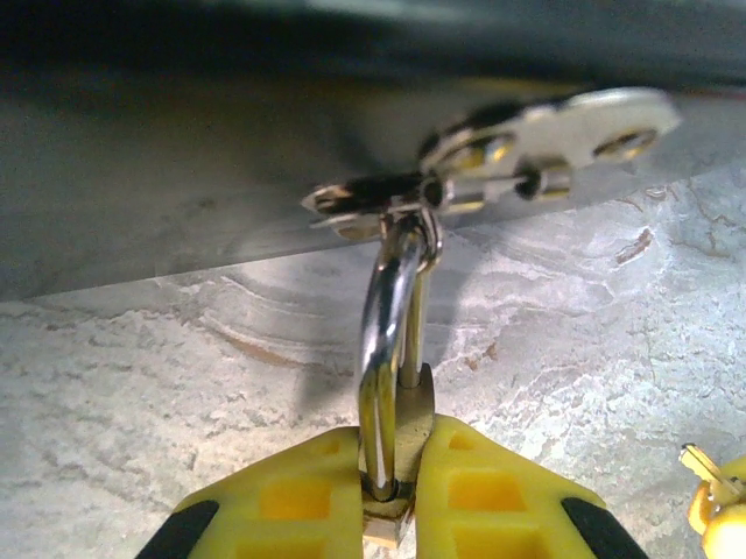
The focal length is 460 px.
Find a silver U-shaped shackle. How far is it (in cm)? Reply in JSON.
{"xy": [389, 352], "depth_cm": 6.8}
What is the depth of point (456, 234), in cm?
13.0
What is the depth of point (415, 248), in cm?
7.2
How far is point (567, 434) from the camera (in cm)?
14.1
